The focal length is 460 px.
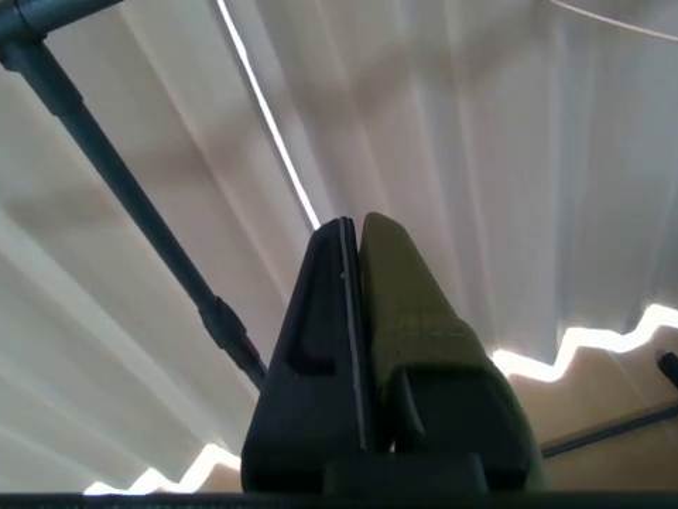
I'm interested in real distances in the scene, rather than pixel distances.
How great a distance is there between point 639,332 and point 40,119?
1242 mm

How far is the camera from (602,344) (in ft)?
3.614

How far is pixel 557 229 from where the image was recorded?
0.822 meters

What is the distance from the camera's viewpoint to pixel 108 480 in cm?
115.8

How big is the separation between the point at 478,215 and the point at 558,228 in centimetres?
15.1

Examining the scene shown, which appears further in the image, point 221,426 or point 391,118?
point 221,426

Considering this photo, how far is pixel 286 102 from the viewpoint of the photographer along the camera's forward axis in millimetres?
587

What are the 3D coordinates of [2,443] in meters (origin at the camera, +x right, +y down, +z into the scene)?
(-0.752, 0.421, 0.988)

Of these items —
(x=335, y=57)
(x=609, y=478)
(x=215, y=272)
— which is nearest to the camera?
(x=335, y=57)

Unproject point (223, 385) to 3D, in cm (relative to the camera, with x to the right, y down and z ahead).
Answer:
(-25.2, 28.4, 99.0)

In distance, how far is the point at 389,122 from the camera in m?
0.642

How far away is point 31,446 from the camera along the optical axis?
101.1cm

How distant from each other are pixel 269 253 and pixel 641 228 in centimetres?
69.3

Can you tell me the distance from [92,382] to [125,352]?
11.9 centimetres

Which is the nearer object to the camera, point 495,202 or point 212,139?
point 212,139

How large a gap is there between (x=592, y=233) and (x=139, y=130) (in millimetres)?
791

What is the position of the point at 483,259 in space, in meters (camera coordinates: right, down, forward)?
(0.267, 0.009, 0.869)

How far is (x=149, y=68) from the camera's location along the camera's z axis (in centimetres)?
54.5

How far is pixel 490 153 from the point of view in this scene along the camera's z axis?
714 mm

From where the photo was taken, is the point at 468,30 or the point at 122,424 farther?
the point at 122,424

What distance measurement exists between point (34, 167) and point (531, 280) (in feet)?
2.804

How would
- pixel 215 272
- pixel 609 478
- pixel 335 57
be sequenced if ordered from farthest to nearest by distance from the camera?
pixel 609 478 > pixel 215 272 > pixel 335 57

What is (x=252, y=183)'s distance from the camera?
0.668m
